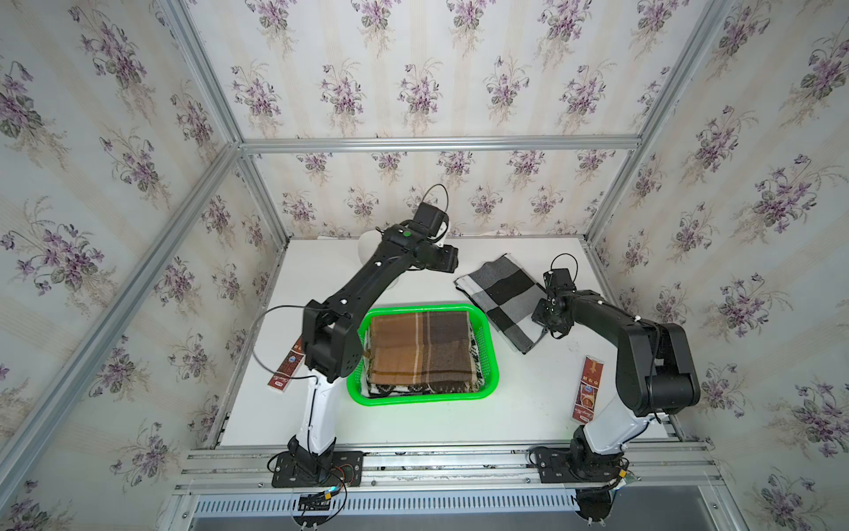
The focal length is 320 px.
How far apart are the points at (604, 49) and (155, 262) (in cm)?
113.8
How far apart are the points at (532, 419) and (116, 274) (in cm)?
95.2
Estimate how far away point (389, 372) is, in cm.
78.7
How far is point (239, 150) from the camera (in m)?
0.944
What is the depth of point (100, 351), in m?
0.530
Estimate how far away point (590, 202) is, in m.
1.168
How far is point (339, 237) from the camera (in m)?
1.254
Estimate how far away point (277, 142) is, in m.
0.965
